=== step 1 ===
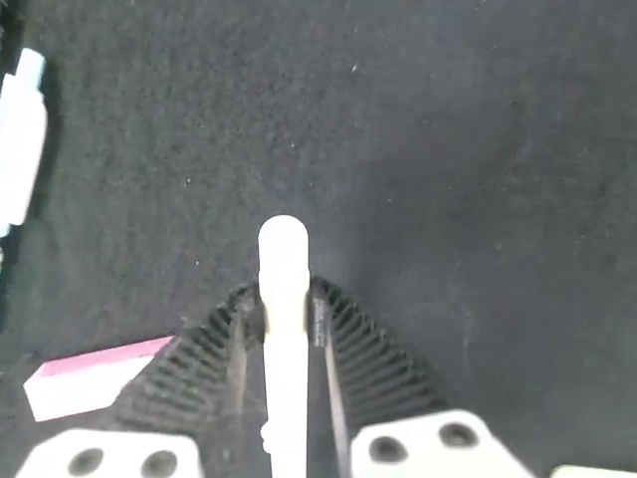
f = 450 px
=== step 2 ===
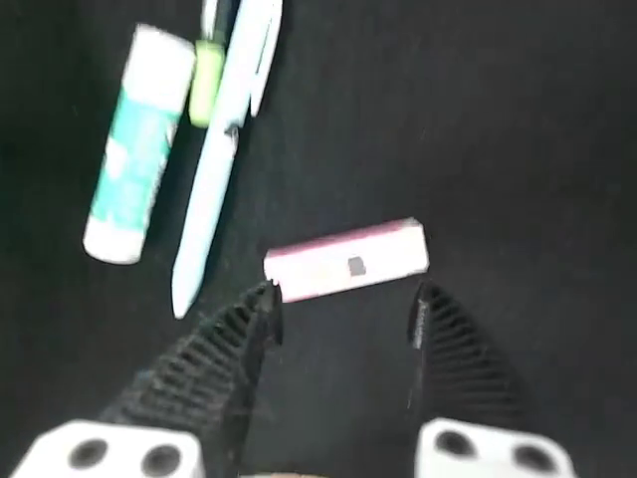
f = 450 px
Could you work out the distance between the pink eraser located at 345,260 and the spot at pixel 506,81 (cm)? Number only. 8.6
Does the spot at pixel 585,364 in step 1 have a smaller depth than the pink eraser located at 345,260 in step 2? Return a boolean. false
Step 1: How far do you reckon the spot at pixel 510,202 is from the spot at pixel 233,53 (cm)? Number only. 12.2
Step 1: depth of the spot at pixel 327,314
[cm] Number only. 11.8
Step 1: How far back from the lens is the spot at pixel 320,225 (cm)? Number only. 17.8
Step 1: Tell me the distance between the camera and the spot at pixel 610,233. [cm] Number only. 19.0
